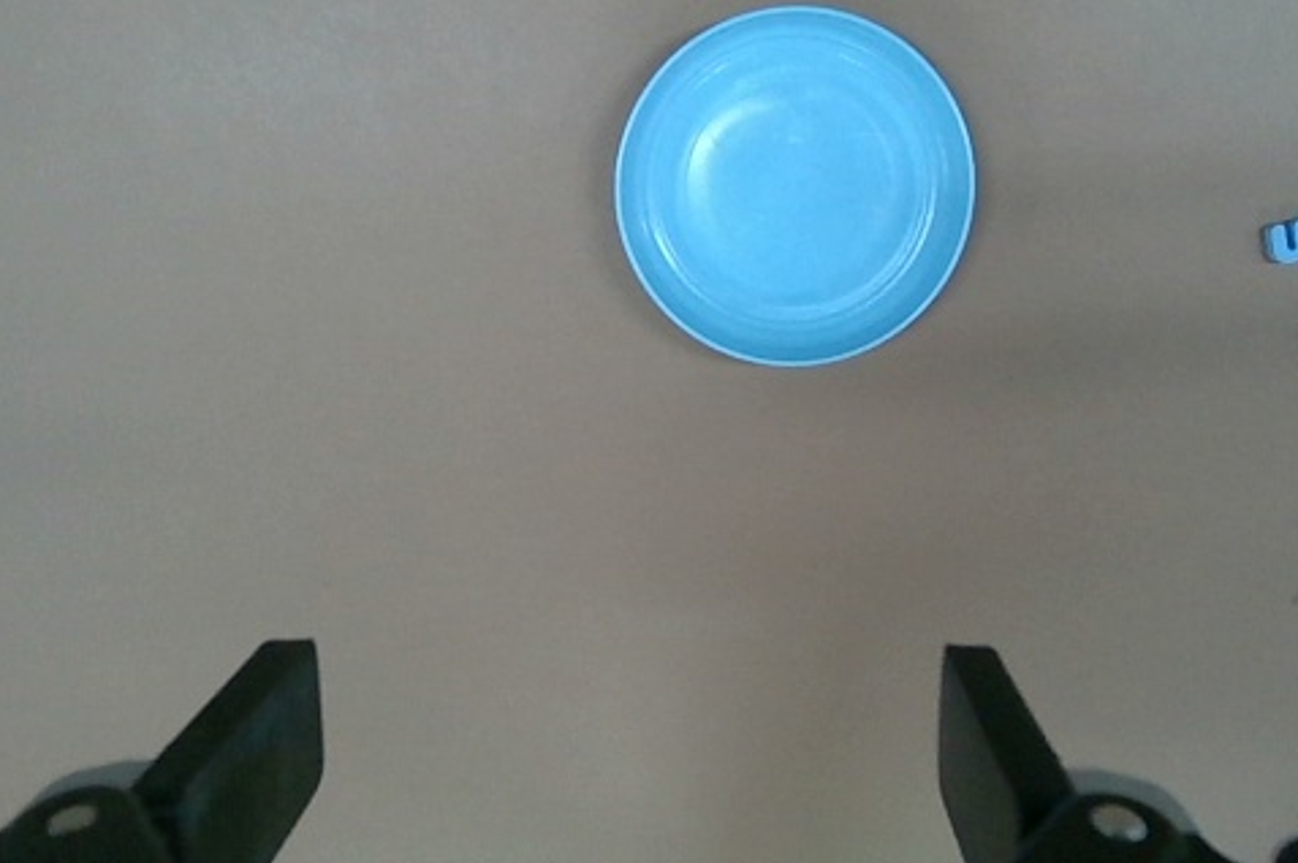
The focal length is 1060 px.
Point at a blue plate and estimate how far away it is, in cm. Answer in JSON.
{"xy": [799, 166], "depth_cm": 60.3}
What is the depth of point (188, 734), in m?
0.123
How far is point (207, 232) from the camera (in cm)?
61.9
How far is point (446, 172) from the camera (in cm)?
61.1
